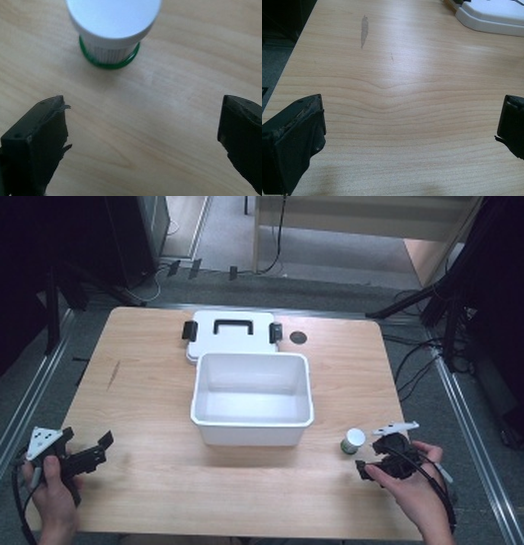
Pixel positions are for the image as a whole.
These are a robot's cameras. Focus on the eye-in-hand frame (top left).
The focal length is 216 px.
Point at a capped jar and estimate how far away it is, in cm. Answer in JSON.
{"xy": [113, 16], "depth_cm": 8.7}
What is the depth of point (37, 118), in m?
0.076
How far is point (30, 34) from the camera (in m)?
0.136
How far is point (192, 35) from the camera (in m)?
0.147
